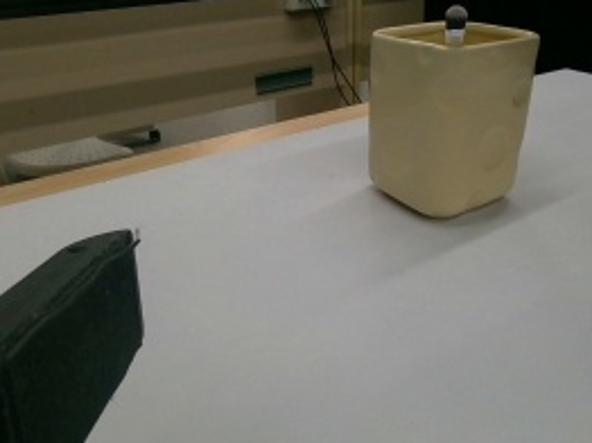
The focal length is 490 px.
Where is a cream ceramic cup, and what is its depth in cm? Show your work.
Location: (448, 89)
Edges: (449, 216), (455, 47)
Size in pixels = √((455 − 449)² + (216 − 47)²) = 169 px
True size ≈ 10.3 cm
Distance from the camera = focal length × true size / size in pixels = 490 × 10.3 / 169 = 29.9 cm
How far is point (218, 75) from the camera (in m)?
1.496
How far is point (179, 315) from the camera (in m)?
0.248
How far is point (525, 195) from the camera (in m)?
0.350
